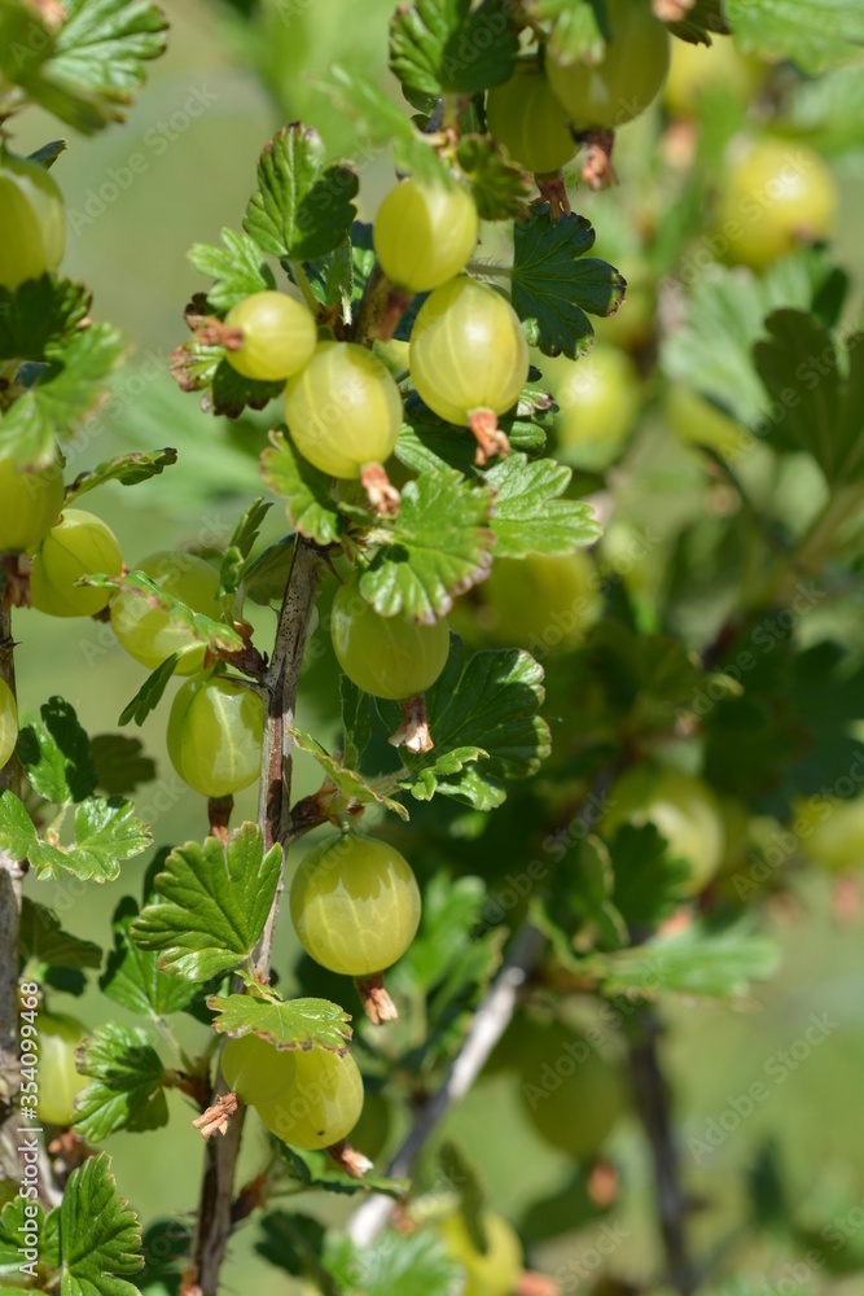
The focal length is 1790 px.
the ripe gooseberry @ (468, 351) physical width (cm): 1.4
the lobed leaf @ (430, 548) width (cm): 1.8
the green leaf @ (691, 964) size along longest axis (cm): 3.3
